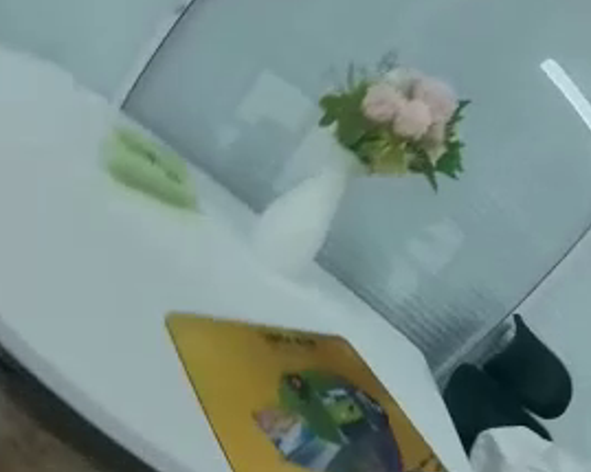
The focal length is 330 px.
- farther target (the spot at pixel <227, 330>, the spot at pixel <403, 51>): the spot at pixel <403, 51>
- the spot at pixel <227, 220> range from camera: 0.556 m
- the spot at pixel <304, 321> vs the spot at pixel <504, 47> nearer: the spot at pixel <304, 321>
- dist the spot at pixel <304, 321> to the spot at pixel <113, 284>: 0.236 m
